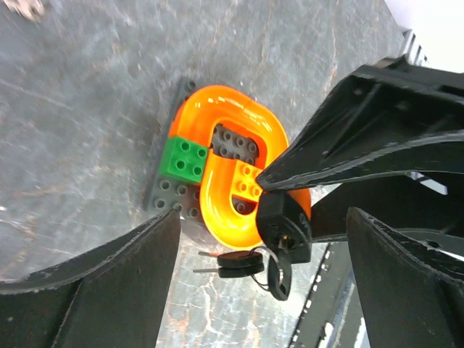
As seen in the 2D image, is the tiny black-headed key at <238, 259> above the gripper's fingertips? No.
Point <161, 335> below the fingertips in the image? Yes.
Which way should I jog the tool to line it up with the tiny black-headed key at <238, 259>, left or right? The tiny black-headed key at <238, 259> is positioned to the gripper's left.
